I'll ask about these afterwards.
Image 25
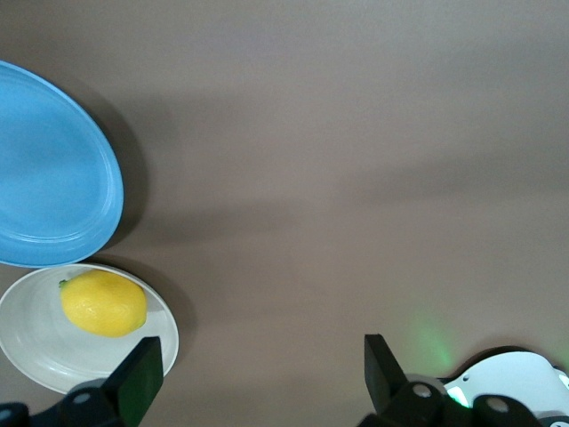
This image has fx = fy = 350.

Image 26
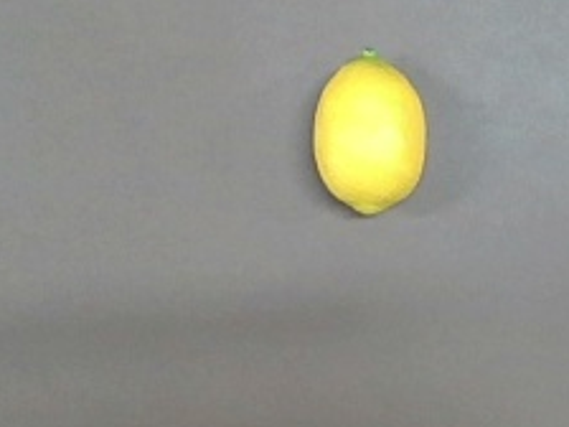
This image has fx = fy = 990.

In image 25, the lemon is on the left.
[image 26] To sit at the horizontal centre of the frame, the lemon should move left.
